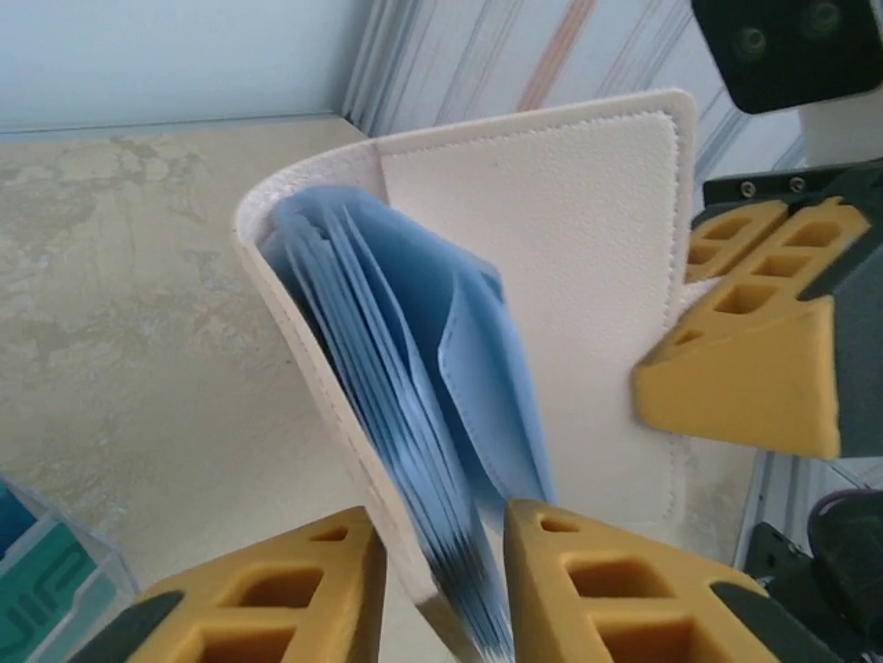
Which vertical adjustment, up or down in the camera picture, aims the jaws straight at the blue leaves near (414,359)?
A) up B) down
A)
Work out how the tool tip must move in its own frame to touch the light-blue sleeves near (400,415).
A) 0.01 m left / 0.03 m down / 0.01 m back B) 0.01 m left / 0.03 m up / 0.01 m back
B)
